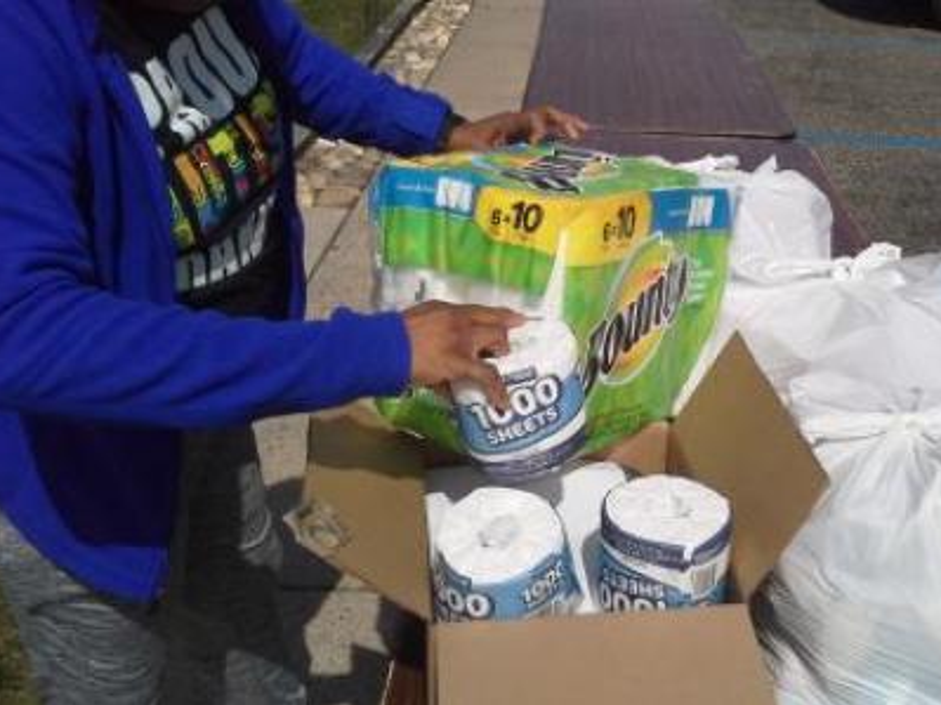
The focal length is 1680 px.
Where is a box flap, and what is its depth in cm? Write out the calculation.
Location: (748, 460)
Opposite edges: (722, 350), (772, 567)
Size in pixels = √((772 - 722)² + (567 - 350)²) = 223 px
True size ≈ 20.6 cm
Distance from the camera = focal length × true size / size in pixels = 1680 × 20.6 / 223 = 155.2 cm
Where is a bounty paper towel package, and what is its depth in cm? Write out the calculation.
Location: (560, 265)
Opposite edges: (376, 222), (715, 307)
Size in pixels = √((715 - 376)² + (307 - 222)²) = 349 px
True size ≈ 32.8 cm
Distance from the camera = focal length × true size / size in pixels = 1680 × 32.8 / 349 = 157.9 cm
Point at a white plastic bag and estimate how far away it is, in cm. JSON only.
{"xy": [866, 328], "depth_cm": 169.6}
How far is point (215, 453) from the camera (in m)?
1.631
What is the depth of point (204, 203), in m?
1.403
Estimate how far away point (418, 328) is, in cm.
128.6
